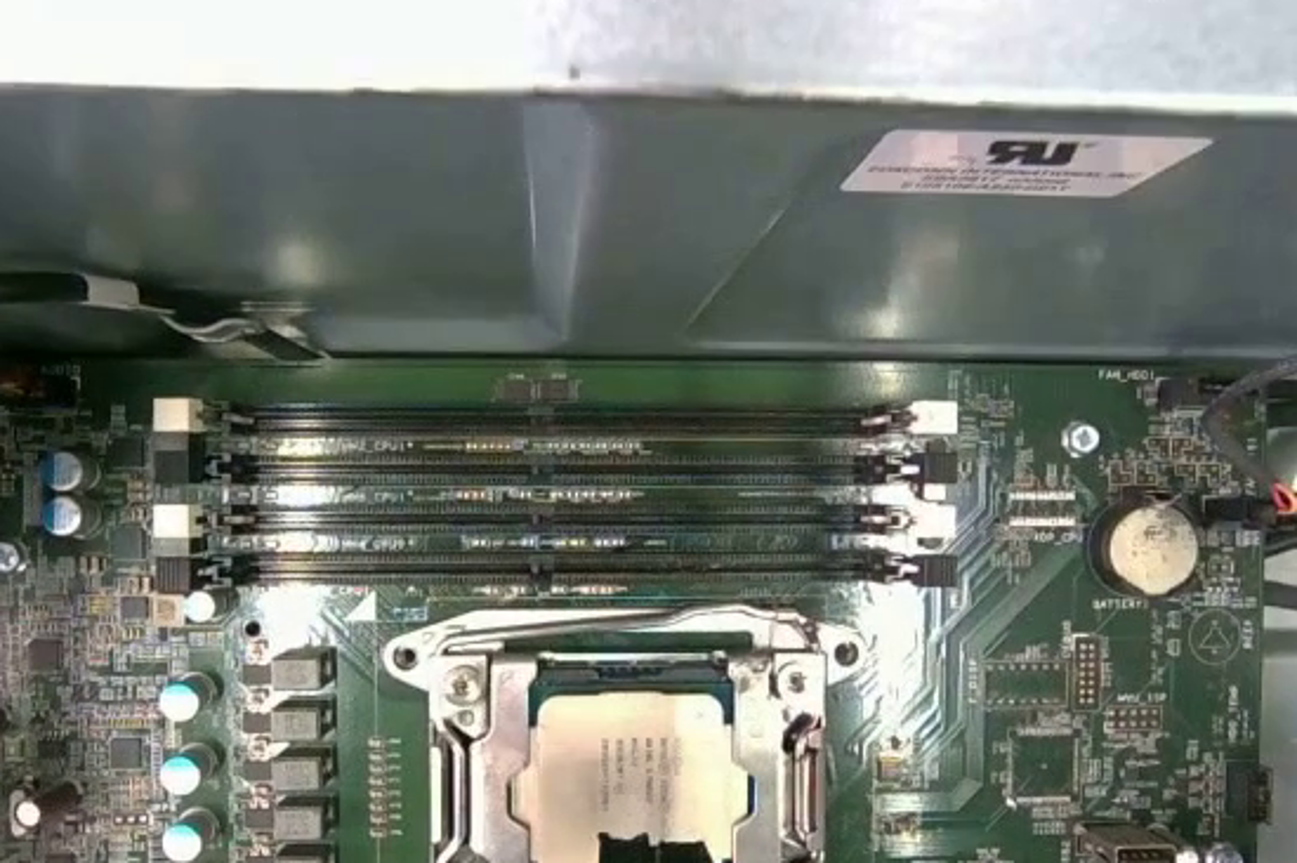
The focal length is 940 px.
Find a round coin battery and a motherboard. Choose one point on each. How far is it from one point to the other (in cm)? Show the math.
Round coin battery: pixel (1142, 548), depth ≈ 20.1 cm
Motherboard: pixel (1024, 760), depth ≈ 20.8 cm
Gap across the image ≈ 5.3 cm
Depth gap = 20.8 − 20.1 = 0.7 cm
Distance = √(gap across the image² + depth gap²) = √(5.3² + 0.7²) = 5.3 cm
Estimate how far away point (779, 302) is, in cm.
15.4
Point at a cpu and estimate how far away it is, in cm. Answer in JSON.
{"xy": [623, 776], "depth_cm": 19.4}
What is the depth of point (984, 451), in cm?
20.5
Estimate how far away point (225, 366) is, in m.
0.196
